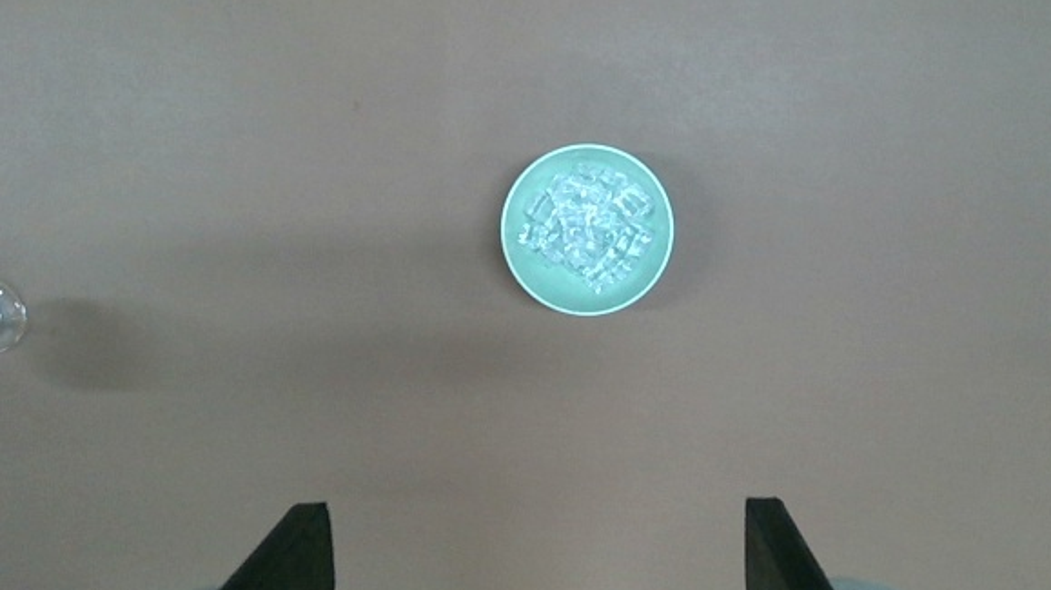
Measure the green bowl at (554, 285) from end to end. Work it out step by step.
Actual size ~ 13.6 cm
Edge pixels: (501, 229), (672, 229)
Apparent size = 672 - 501 = 171 px
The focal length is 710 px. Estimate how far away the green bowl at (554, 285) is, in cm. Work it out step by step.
Distance from the camera = focal length * actual size / apparent size = 710 * 13.6 / 171 = 56.5 cm
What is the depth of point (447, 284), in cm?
60.7
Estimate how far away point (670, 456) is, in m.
0.631
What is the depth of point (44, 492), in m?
0.637
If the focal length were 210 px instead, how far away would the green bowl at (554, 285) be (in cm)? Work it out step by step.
Distance from the camera = focal length * actual size / apparent size = 210 * 13.6 / 171 = 16.7 cm
